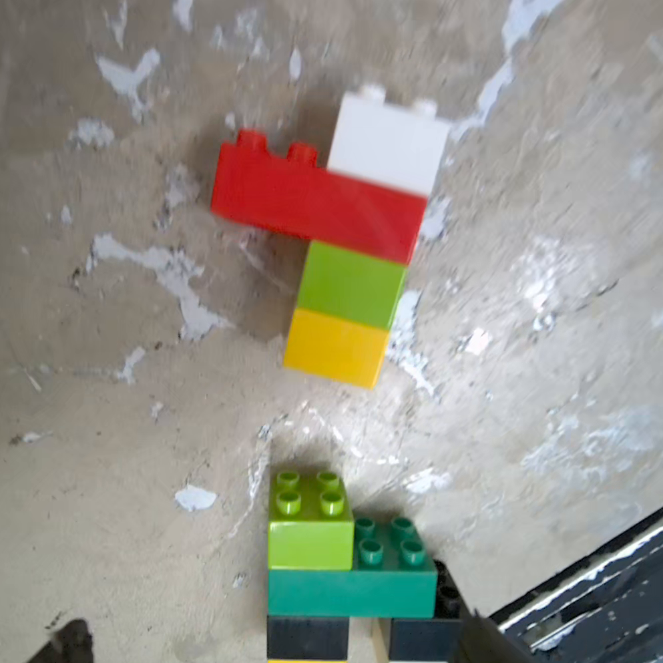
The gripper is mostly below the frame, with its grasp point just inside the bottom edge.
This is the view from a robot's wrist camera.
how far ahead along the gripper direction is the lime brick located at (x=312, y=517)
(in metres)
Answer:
0.067m
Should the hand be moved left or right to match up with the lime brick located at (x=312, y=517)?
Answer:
Right
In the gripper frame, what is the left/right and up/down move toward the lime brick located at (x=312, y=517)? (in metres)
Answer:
0.011m right and 0.026m down
